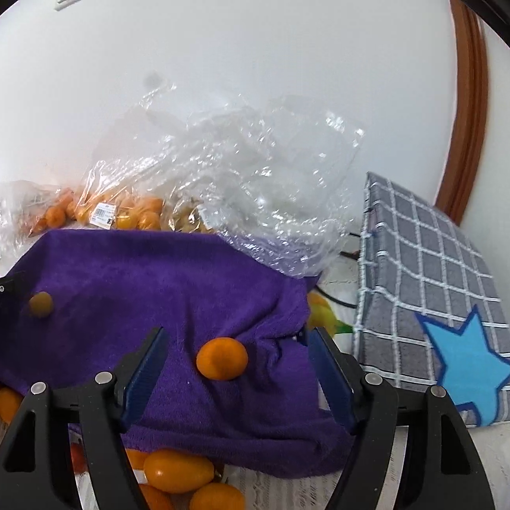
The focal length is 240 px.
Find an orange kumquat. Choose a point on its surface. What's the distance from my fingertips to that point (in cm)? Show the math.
Where the fingertips would meet: at (240, 334), depth ≈ 12.9 cm
Orange kumquat: at (221, 358), depth ≈ 15.4 cm
Forward = object depth - fingertip depth = 15.4 - 12.9 = 2.5 cm
Right of the fingertips ≈ -1.3 cm
Down from the fingertips ≈ 2.4 cm
Distance = sqrt(forward^2 + right^2 + down^2) = sqrt(2.5^2 + (-1.3)^2 + 2.4^2) = 3.7 cm
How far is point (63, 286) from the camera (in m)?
0.23
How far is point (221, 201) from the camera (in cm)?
27.6
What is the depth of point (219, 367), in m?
0.15
